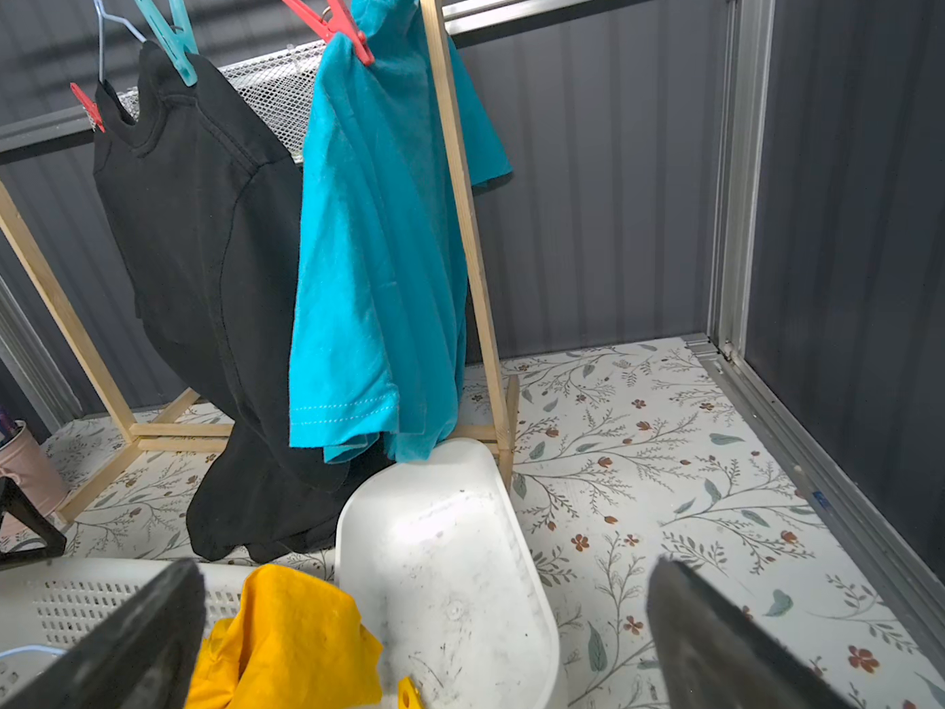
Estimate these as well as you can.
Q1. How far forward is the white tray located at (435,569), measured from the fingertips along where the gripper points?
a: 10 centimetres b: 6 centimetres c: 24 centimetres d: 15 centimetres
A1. c

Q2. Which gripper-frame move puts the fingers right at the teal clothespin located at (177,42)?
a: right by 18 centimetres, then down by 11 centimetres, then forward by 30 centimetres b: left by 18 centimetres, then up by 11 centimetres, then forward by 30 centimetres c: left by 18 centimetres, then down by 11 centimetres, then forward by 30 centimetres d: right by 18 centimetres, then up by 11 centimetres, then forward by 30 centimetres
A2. b

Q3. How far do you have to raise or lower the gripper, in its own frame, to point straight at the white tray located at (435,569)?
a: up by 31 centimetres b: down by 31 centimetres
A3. b

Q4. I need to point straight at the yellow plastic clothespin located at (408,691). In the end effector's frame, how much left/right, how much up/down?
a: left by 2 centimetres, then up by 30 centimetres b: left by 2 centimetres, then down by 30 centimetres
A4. b

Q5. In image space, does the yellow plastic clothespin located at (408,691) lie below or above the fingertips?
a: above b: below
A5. b

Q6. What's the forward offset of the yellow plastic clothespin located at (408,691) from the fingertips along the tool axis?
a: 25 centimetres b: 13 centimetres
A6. b

